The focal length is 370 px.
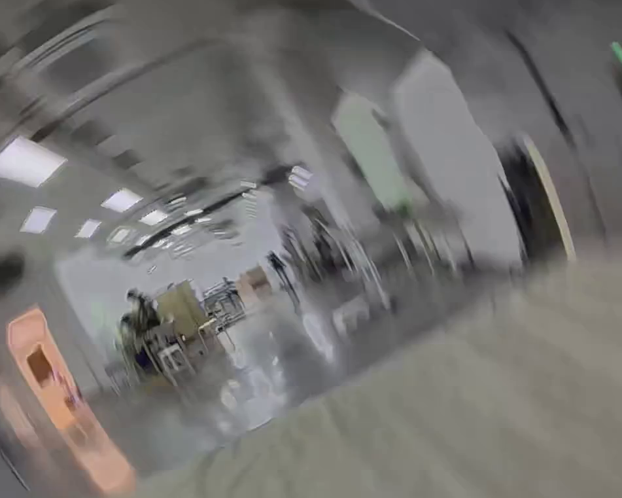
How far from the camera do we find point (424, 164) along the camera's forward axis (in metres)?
3.502

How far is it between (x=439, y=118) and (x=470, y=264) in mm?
1222

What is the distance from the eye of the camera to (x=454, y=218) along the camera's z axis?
3428 millimetres

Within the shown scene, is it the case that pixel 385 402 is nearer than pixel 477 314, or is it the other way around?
pixel 385 402

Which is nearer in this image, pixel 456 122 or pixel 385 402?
pixel 385 402

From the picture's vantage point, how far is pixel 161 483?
79.2 cm

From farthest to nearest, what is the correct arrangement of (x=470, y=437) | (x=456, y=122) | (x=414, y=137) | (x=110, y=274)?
1. (x=110, y=274)
2. (x=414, y=137)
3. (x=456, y=122)
4. (x=470, y=437)

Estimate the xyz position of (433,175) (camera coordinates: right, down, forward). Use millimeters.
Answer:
(1151, -717, 3426)

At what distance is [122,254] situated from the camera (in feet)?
17.399

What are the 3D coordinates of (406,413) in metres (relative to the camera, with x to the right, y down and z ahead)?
(0.183, 0.286, 0.622)

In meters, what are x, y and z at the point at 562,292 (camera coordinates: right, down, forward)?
(0.579, 0.059, 0.746)

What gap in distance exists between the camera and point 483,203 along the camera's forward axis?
9.314ft

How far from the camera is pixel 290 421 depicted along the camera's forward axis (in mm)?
827

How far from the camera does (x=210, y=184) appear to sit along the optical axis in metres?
5.627

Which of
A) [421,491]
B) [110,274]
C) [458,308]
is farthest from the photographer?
[110,274]

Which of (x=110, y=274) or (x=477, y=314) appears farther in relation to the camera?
(x=110, y=274)

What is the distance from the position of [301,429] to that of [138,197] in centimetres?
542.9

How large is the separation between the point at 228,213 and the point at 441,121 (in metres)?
3.667

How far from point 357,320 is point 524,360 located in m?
2.672

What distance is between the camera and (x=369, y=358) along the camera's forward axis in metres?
2.254

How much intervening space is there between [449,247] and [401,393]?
11.062 ft

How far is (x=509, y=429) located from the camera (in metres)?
0.444

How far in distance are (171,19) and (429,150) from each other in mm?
3171
